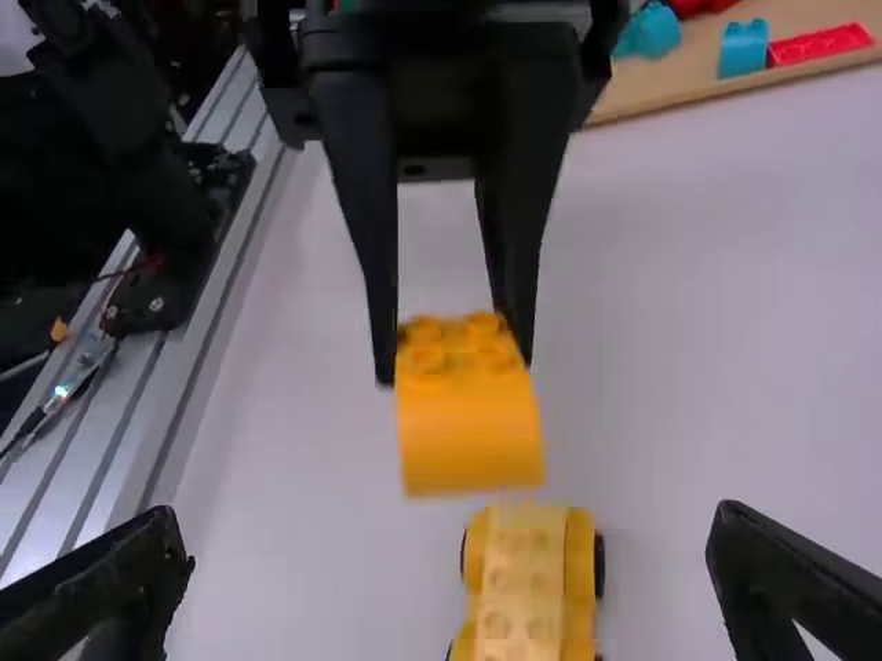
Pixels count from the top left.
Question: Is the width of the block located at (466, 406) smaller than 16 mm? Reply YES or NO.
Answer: NO

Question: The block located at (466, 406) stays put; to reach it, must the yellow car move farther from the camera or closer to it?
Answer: closer

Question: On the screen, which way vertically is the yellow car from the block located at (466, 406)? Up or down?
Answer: down

